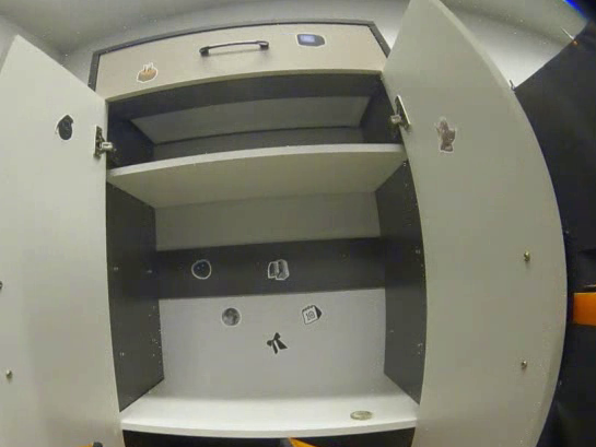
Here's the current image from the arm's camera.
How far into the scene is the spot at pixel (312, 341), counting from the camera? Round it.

67 cm

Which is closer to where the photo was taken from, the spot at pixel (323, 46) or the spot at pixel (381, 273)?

The spot at pixel (323, 46)

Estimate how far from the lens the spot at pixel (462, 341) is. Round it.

34 cm

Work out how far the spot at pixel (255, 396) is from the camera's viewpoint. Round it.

54 cm

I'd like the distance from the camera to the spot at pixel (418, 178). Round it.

47 cm

